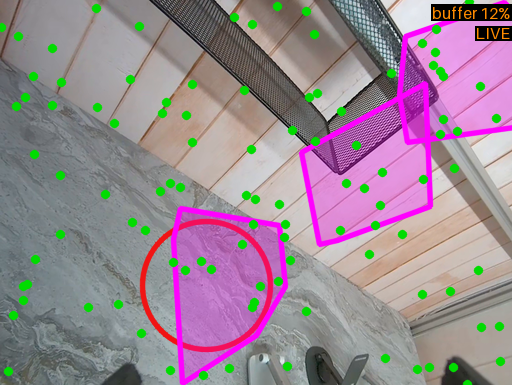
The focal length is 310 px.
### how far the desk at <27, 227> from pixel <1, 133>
11.8 centimeters

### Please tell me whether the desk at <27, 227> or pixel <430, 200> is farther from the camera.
Pixel <430, 200>

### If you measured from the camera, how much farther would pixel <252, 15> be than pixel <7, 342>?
10.1 centimeters

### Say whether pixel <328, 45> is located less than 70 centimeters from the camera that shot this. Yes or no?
Yes

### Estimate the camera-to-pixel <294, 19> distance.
40.4 centimeters

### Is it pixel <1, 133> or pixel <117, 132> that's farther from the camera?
Pixel <117, 132>

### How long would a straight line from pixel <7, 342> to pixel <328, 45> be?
46.7 centimeters

